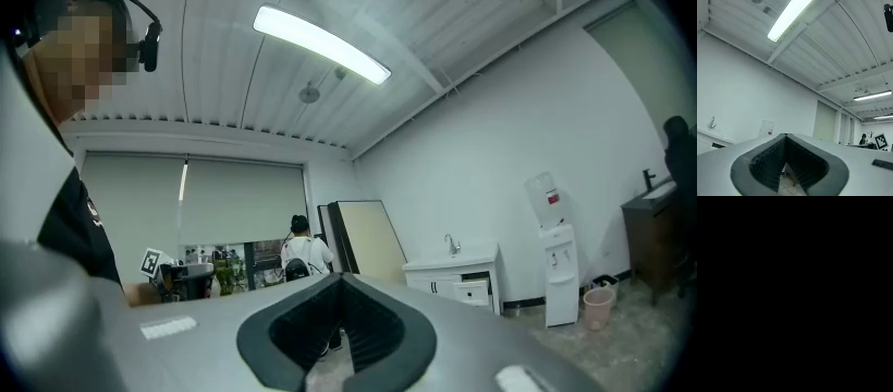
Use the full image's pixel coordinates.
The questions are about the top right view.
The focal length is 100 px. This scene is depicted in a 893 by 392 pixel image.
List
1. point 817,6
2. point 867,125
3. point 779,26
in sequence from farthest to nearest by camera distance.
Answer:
point 867,125 > point 779,26 > point 817,6

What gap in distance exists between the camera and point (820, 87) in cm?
341.8

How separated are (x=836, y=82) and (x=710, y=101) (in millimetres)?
3340

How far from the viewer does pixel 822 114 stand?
3.918 meters

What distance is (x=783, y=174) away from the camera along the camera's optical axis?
2281 mm

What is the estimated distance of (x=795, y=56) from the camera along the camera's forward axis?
2335 mm

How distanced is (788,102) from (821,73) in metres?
1.289

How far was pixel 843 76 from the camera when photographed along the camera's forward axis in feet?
8.764

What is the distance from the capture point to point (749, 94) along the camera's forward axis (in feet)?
7.262

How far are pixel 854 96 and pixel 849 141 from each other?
2.712 m

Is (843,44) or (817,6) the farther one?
(843,44)

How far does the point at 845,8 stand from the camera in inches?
41.28

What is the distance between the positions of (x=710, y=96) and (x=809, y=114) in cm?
288.0

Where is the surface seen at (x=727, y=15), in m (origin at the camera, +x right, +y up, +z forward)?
(-1.420, 1.728, 1.349)

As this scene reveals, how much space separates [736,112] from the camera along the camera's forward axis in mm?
1977

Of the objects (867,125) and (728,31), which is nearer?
(728,31)

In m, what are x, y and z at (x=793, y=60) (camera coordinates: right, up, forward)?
(-0.025, 0.991, 2.474)

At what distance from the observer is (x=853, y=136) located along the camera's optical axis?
4725 mm

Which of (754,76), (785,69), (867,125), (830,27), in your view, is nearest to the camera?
(830,27)

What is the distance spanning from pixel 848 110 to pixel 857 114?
0.721 meters

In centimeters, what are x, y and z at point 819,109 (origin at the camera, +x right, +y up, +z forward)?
(95.8, -46.2, 382.6)

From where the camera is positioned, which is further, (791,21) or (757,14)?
(757,14)

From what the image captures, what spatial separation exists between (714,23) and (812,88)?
3434 millimetres
